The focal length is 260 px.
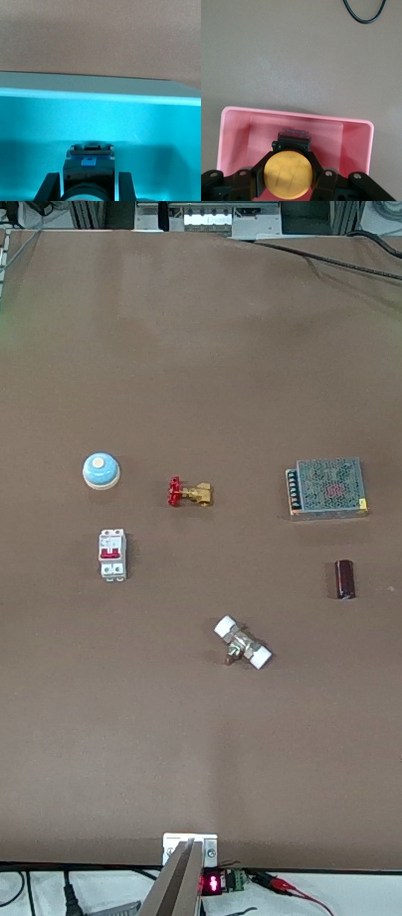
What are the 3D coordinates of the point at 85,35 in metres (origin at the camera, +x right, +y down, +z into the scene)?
(-0.010, -0.042, 0.168)

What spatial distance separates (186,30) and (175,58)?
20 millimetres

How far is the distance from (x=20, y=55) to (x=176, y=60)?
0.338 feet

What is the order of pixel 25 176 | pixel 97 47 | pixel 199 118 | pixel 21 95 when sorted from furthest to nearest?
1. pixel 25 176
2. pixel 97 47
3. pixel 199 118
4. pixel 21 95

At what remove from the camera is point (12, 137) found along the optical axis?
0.617ft

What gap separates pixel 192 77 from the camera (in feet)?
0.572

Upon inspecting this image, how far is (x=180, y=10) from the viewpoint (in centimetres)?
16.3

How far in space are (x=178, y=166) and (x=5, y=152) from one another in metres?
0.120

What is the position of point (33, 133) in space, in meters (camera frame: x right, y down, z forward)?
(-0.047, 0.023, 0.187)

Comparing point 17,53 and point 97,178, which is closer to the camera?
point 97,178

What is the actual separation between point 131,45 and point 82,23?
0.113 feet

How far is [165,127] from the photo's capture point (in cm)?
18.2

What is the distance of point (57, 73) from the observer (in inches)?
6.96

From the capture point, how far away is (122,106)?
180 mm

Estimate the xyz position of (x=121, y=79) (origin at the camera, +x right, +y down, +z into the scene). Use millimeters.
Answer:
(13, -14, 170)

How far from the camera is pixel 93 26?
167 mm

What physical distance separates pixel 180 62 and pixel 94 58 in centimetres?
5.7

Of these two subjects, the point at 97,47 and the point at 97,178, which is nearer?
the point at 97,178

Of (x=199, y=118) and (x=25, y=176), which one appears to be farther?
(x=25, y=176)

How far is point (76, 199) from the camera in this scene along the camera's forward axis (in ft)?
0.412

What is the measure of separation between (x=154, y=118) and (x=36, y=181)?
9.8 centimetres

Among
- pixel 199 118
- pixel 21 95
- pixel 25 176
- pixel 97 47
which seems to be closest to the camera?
pixel 21 95

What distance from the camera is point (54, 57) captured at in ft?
0.566
